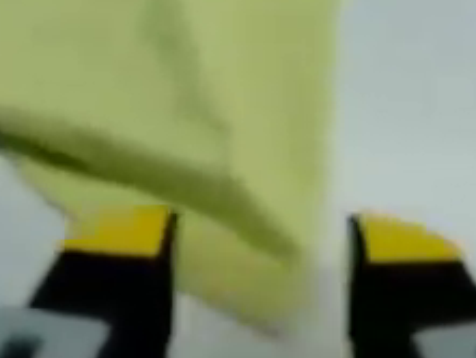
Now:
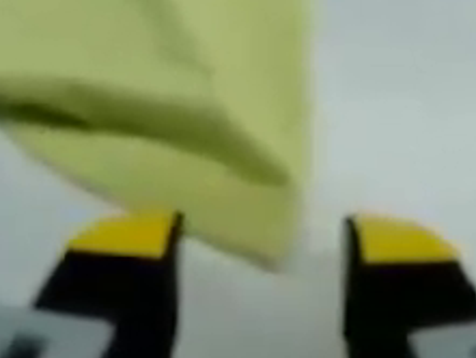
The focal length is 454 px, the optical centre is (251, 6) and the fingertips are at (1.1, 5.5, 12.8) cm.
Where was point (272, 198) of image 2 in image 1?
[280, 268]
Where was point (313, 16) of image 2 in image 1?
[336, 85]
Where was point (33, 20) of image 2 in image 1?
[47, 50]
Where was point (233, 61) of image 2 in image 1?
[250, 120]
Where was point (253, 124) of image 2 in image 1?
[265, 190]
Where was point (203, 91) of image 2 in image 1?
[216, 151]
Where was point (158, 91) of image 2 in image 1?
[169, 147]
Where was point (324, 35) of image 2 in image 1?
[344, 103]
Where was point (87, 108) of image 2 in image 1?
[94, 155]
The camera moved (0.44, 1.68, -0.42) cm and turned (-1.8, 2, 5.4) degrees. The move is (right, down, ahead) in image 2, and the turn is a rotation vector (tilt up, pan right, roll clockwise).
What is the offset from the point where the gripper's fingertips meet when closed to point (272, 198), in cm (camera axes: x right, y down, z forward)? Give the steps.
Same point in image 1: (280, 268)
Lens distortion: too large to triangulate
Depth by eye ≈ 13.9 cm
Right of the camera ≈ 0.7 cm
Down from the camera ≈ 6.3 cm
From the fingertips = (right, down, depth) − fingertips = (0.7, 6.3, 13.9) − (1.1, 5.5, 12.8) = (-0.4, 0.8, 1.1) cm
Is that point where the fingertips would close? maybe
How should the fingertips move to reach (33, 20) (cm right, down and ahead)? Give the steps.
Same point in image 1: (47, 50)
Lens distortion: too large to triangulate
Depth by eye ≈ 21.4 cm
Right of the camera ≈ -11.2 cm
Down from the camera ≈ 0.7 cm
From the fingertips = (right, down, depth) − fingertips = (-11.2, 0.7, 21.4) − (1.1, 5.5, 12.8) = (-12.3, -4.8, 8.6) cm
Is that point where the fingertips would close? no
